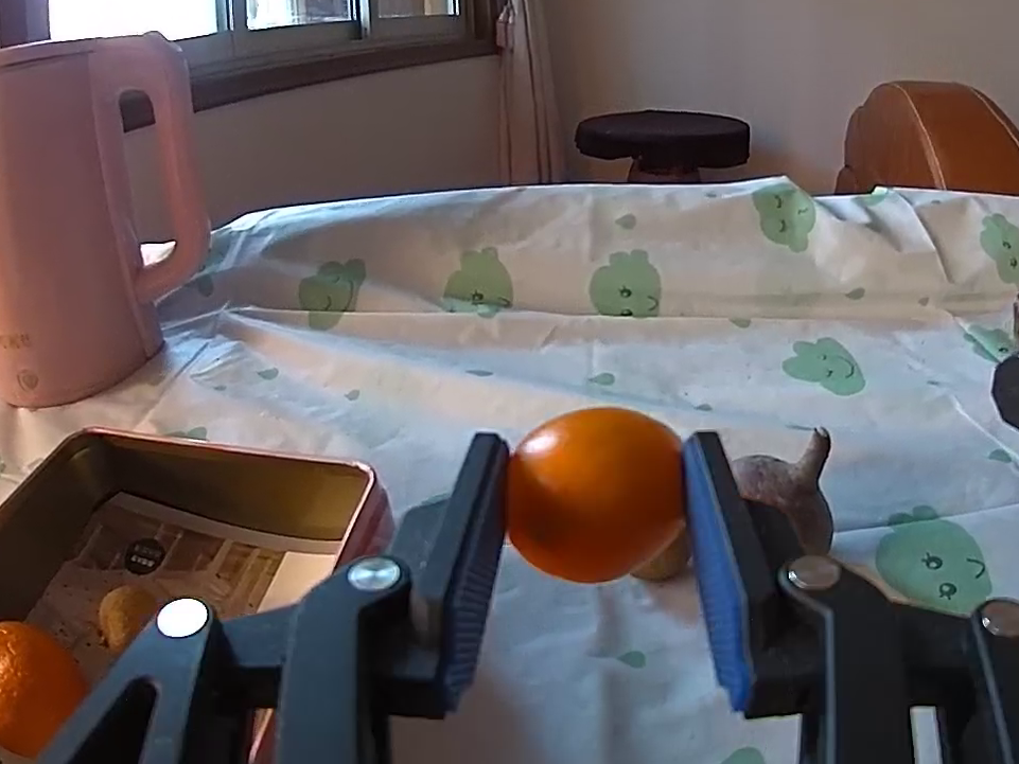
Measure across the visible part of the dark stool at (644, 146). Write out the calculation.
True size ≈ 56.6 cm
Edge pixels: (576, 146), (749, 146)
Size in pixels = 749 - 576 = 173 px
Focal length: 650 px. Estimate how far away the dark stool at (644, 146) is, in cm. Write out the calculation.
Distance = focal length · true size / size in pixels = 650 · 56.6 / 173 = 212.7 cm
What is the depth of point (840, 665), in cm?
6.0
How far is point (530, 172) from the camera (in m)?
2.365
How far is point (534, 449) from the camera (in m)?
0.114
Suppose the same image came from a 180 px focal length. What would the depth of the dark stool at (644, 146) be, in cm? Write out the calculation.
Distance = focal length · true size / size in pixels = 180 · 56.6 / 173 = 58.9 cm
